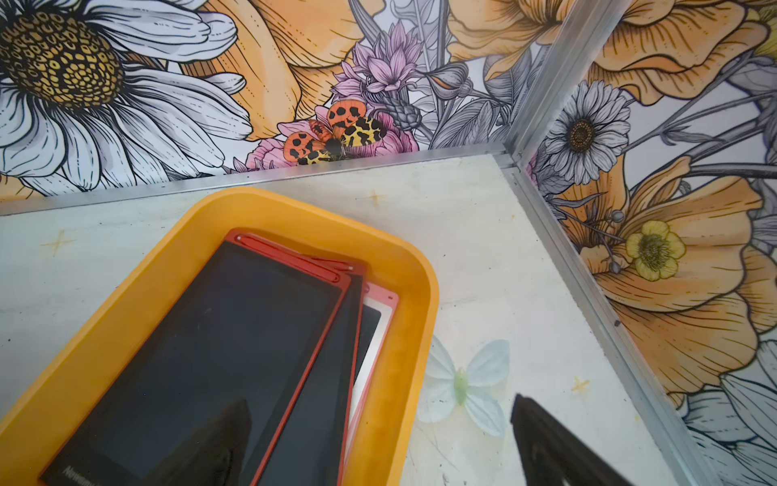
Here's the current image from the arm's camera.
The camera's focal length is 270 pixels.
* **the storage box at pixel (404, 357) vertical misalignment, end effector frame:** Down 0.09 m
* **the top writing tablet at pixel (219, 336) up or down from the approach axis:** Down
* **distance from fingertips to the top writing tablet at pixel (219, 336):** 0.23 m
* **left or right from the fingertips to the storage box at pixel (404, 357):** Right
